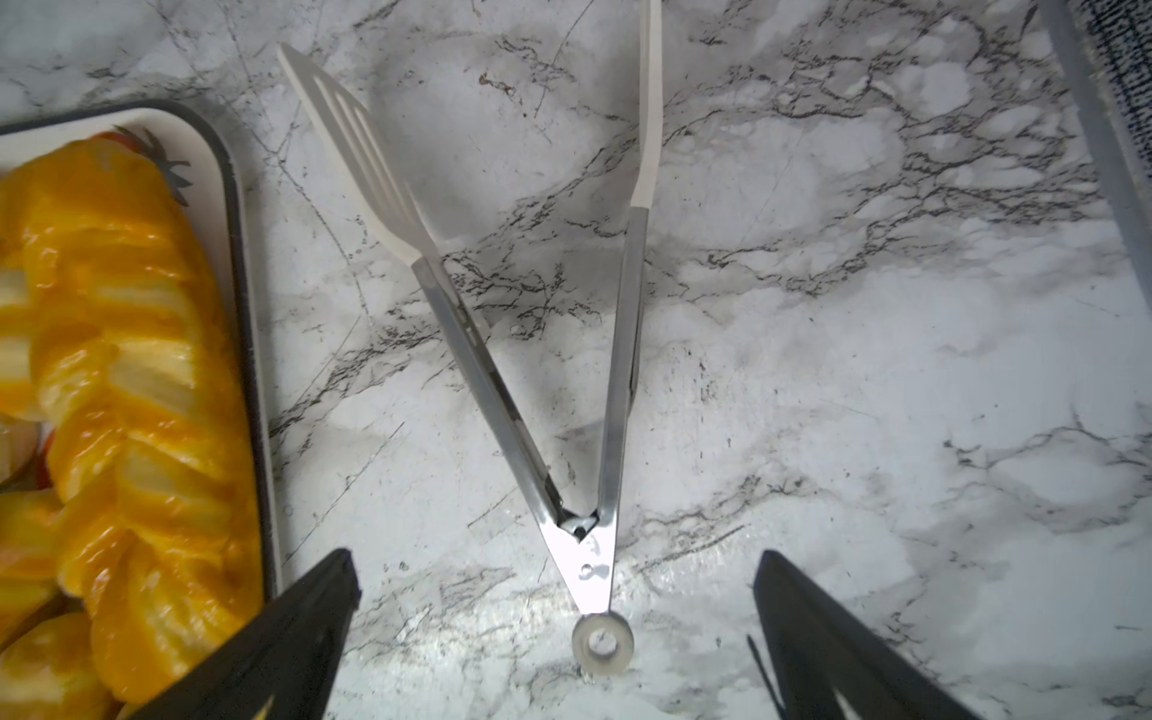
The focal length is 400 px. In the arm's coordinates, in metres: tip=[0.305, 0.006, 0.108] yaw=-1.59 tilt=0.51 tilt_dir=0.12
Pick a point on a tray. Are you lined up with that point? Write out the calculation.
Tray: at (240, 248)
Going straight down, the gripper lands at: (589, 474)
Offset right in the picture ≈ -0.165 m
Offset up in the picture ≈ 0.098 m
Picture right, in the arm's axes = (cos(yaw), sin(yaw)) = (cos(-1.59), sin(-1.59)) = (-0.019, -1.000)
Picture up, in the arm's axes = (-sin(yaw), cos(yaw)) = (1.000, -0.019)
Move = offset right × picture right + offset up × picture up = -0.165 × (-0.019, -1.000) + 0.098 × (1.000, -0.019) = (0.101, 0.163) m
Target = tip + move = (0.305, 0.006) + (0.101, 0.163) = (0.406, 0.169) m
Distance to move = √(0.101² + 0.163²) = 0.192 m
Lined up (within 0.02 m)? 0.192 ≥ 0.02, so no
